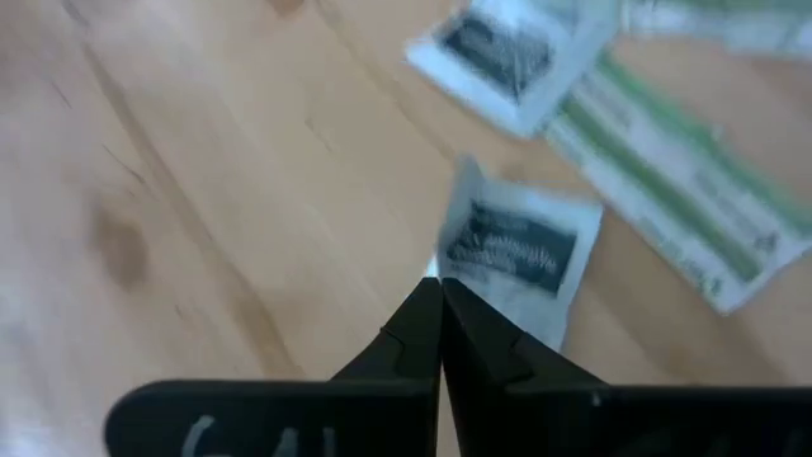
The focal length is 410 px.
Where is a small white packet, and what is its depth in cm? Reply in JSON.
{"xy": [520, 232], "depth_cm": 12.0}
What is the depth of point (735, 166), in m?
0.114
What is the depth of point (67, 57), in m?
0.167
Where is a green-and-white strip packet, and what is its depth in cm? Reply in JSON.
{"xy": [723, 224], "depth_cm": 11.1}
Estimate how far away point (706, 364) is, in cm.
10.5
